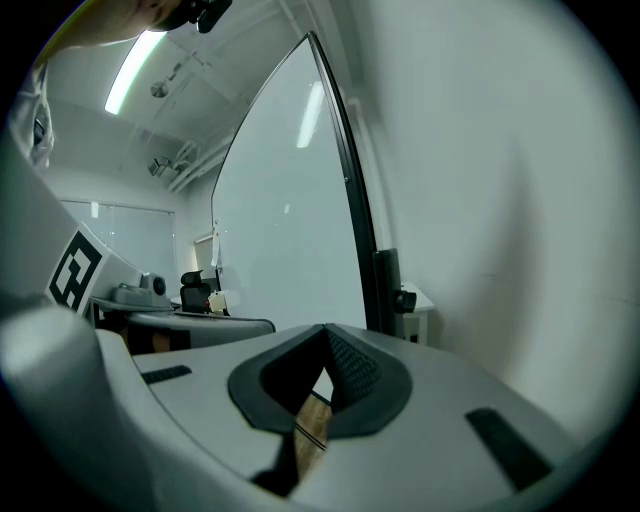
(1) Find the distance between the surface at (x=368, y=131) and the camera. Answer in a sentence.
Solution: The depth is 1.59 m.
(2) Can you tell how far the surface at (x=196, y=259) is from the camera? Tell me briefly.
Solution: 2.71 m from the camera.
(3) Kindly provide the distance between the surface at (x=219, y=250) and the surface at (x=399, y=243). Tell me briefly.
Solution: 1.66 m or so.
(4) how far away is the surface at (x=368, y=131) from the surface at (x=435, y=241)
Answer in a sentence.
Solution: It's about 1.60 m.
(5) Along the viewing direction, how far away is the surface at (x=399, y=243)? Tell me briefly.
Solution: About 1.55 m.
